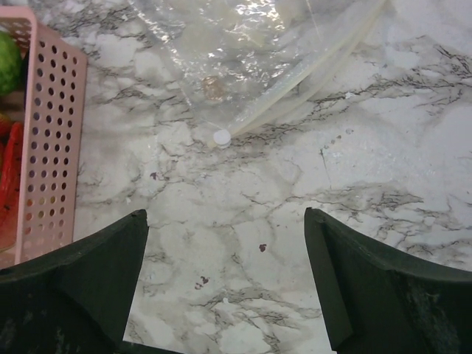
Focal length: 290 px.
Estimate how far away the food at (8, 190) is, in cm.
32.7
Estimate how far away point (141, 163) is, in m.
0.348
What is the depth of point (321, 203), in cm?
30.8
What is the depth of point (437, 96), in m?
0.285
